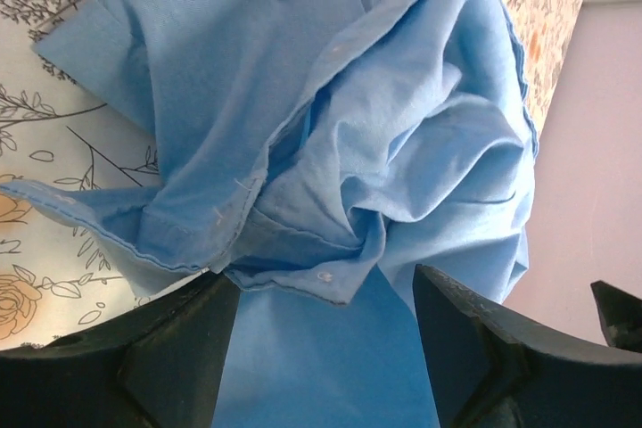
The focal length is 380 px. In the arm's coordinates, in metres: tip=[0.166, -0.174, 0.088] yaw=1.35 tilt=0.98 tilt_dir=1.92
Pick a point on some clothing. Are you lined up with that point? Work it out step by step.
Clothing: pixel (332, 111)
Where the gripper would land if lowered vertically: (204, 214)
Offset right in the picture ≈ -0.014 m (measured parallel to the ground, though from here the point appears right of the landing spot)
Offset up in the picture ≈ 0.061 m
Picture right, in the arm's axes = (cos(yaw), sin(yaw)) = (cos(1.35), sin(1.35)) = (0.219, 0.976)
Picture up, in the arm's axes = (-sin(yaw), cos(yaw)) = (-0.976, 0.219)
Move = offset right · picture right + offset up · picture up = -0.014 · (0.219, 0.976) + 0.061 · (-0.976, 0.219) = (-0.063, 0.000) m
Target = tip + move = (0.166, -0.174) + (-0.063, 0.000) = (0.103, -0.174) m
Length of the move = √((-0.063)² + 0.000²) = 0.063 m
Lined up (within 0.02 m)? 0.063 ≥ 0.02, so no
